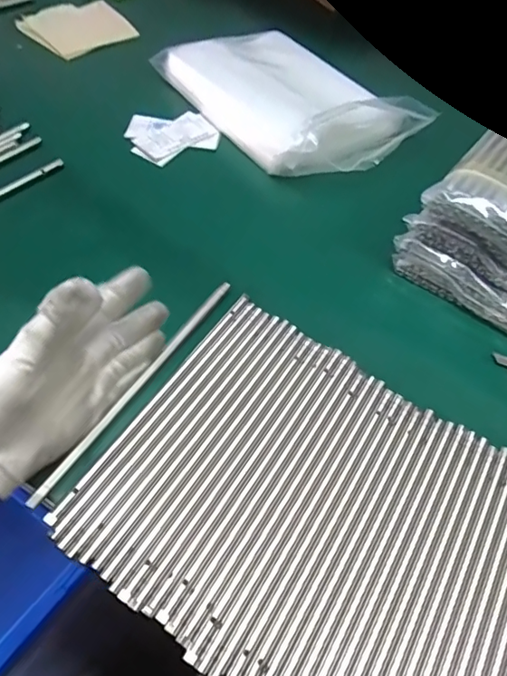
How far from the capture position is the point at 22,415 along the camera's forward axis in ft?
0.968

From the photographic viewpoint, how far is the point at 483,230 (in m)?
0.400

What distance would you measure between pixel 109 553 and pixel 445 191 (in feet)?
1.108

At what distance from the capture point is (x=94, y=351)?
1.131 ft

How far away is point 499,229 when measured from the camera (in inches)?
15.33

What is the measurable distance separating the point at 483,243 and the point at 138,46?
1.614 ft

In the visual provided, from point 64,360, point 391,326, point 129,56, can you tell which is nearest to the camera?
point 64,360

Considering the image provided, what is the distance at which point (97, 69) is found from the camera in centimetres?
62.2

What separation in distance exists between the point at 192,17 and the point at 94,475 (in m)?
0.671

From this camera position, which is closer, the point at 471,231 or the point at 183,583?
the point at 183,583

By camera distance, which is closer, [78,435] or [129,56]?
[78,435]

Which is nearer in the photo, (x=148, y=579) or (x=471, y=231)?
(x=148, y=579)

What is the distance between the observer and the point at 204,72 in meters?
0.583

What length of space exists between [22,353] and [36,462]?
0.261ft

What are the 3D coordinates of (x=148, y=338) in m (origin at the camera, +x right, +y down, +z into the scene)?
(-0.075, 0.000, 0.380)

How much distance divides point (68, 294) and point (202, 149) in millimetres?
326

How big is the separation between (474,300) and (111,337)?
295 mm

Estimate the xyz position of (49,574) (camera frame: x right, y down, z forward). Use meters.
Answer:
(-0.364, 0.421, 0.948)

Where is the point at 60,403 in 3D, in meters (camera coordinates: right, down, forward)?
(-0.118, 0.040, 0.325)

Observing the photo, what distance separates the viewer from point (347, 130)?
54.6cm

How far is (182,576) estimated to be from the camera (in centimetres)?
31.1

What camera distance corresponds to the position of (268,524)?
33.3cm

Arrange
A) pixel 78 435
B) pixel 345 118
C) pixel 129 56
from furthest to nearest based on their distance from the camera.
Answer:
pixel 129 56 → pixel 345 118 → pixel 78 435
